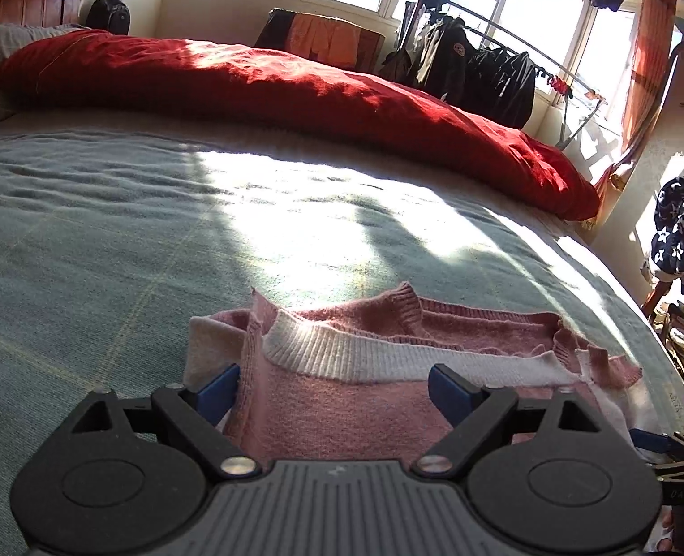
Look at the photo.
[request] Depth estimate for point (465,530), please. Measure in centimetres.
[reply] 4.1
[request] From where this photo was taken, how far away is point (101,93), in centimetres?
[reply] 49.4
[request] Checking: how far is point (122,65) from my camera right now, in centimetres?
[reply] 46.9
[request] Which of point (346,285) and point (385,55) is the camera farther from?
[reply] point (385,55)
